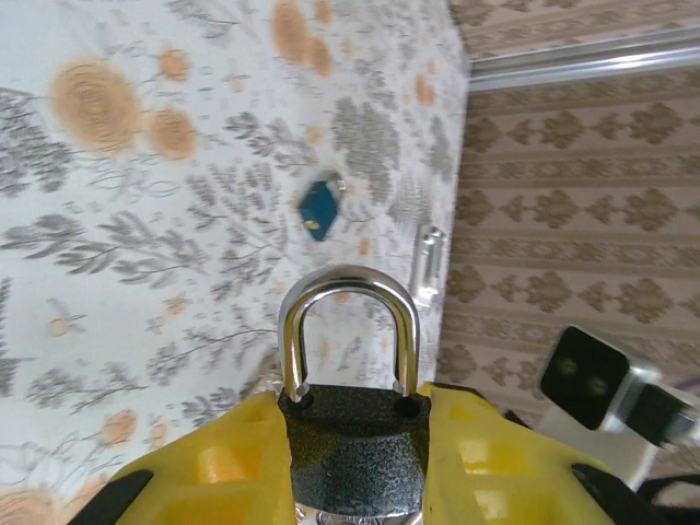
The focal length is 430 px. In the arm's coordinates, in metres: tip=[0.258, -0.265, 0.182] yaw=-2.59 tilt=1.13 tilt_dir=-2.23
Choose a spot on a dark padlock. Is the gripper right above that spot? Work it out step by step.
Dark padlock: at (356, 448)
Going straight down, the gripper lands: left of the picture
Gap right in the picture ≈ -0.018 m (measured in the arm's xy plane; from this camera angle, the point appears right of the landing spot)
Gap up in the picture ≈ 0.004 m
Picture right, in the arm's axes = (cos(yaw), sin(yaw)) = (cos(-2.59), sin(-2.59)) = (-0.852, -0.524)
Picture up, in the arm's axes = (-sin(yaw), cos(yaw)) = (0.524, -0.852)
Move = gap right × picture right + gap up × picture up = -0.018 × (-0.852, -0.524) + 0.004 × (0.524, -0.852) = (0.017, 0.006) m
Goal = tip + move = (0.258, -0.265) + (0.017, 0.006) = (0.275, -0.259) m
Distance to move = √(0.017² + 0.006²) = 0.018 m
Lined up (within 0.02 m)? 0.018 < 0.02, so yes
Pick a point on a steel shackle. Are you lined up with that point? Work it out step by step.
Steel shackle: at (348, 287)
Going straight down, the gripper lands: left of the picture
Gap right in the picture ≈ -0.013 m (measured in the arm's xy plane; from this camera angle, the point appears right of the landing spot)
Gap up in the picture ≈ 0.032 m
Picture right, in the arm's axes = (cos(yaw), sin(yaw)) = (cos(-2.59), sin(-2.59)) = (-0.852, -0.524)
Picture up, in the arm's axes = (-sin(yaw), cos(yaw)) = (0.524, -0.852)
Move = gap right × picture right + gap up × picture up = -0.013 × (-0.852, -0.524) + 0.032 × (0.524, -0.852) = (0.028, -0.020) m
Goal = tip + move = (0.258, -0.265) + (0.028, -0.020) = (0.286, -0.285) m
Distance to move = √(0.028² + (-0.020)²) = 0.034 m
Lined up (within 0.02 m)? 0.034 ≥ 0.02, so no
